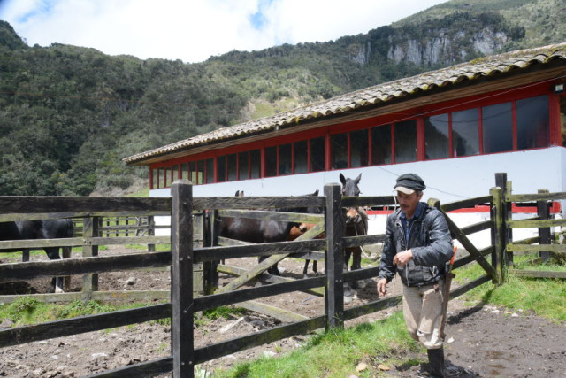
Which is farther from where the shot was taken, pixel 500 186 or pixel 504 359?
pixel 500 186

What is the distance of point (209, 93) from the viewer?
206 ft

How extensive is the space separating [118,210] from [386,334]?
3070mm

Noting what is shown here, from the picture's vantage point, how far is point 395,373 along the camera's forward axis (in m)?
3.39

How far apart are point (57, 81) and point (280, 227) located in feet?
203

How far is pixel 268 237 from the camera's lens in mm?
7539

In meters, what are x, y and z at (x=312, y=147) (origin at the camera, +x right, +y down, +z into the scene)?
(1.06, -1.49, 13.17)

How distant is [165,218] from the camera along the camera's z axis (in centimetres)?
1981

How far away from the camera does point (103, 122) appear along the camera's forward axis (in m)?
56.4

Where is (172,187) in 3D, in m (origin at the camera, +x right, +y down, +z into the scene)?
(-0.89, -0.01, 2.94)

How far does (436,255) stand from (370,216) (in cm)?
837

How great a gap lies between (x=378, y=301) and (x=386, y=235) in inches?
55.9

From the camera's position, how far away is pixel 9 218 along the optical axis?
5.25m

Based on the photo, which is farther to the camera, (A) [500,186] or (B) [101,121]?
(B) [101,121]

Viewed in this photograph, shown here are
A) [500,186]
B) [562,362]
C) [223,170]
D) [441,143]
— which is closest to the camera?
[562,362]

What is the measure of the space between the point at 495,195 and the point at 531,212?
321 centimetres

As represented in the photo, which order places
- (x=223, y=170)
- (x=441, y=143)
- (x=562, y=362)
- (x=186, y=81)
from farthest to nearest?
(x=186, y=81) → (x=223, y=170) → (x=441, y=143) → (x=562, y=362)

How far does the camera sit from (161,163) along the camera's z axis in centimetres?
2225

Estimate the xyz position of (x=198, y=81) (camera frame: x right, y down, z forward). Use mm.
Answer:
(-15523, -19831, 67500)

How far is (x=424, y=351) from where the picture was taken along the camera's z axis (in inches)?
151

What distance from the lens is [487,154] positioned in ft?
28.9

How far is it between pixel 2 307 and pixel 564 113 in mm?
11922

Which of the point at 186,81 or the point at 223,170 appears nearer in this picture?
the point at 223,170
